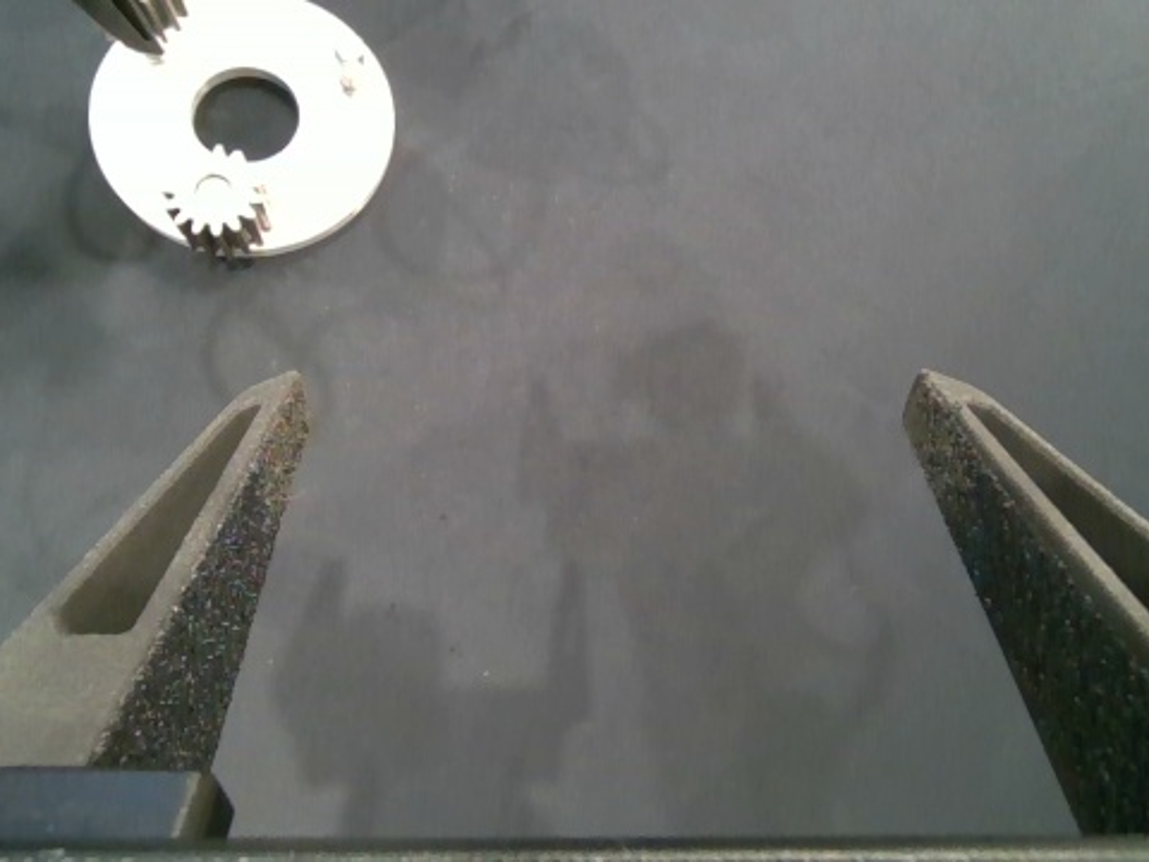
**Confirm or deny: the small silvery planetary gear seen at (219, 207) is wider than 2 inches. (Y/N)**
N

